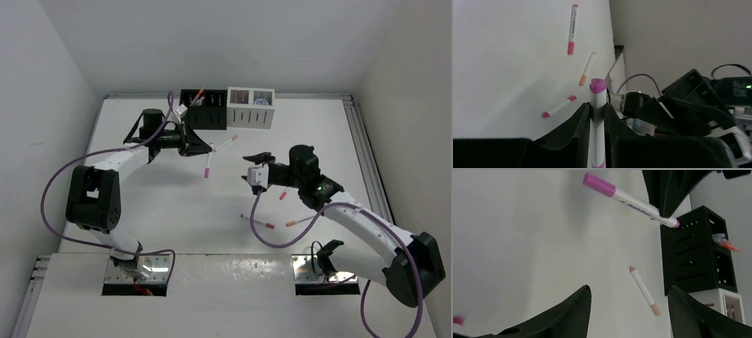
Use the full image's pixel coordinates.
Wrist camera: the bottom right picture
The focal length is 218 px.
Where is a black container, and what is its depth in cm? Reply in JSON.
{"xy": [698, 250], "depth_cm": 47.1}
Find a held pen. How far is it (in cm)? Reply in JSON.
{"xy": [627, 199], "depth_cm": 22.4}
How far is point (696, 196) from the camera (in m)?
0.812
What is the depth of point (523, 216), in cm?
33.3
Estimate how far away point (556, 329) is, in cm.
8.2
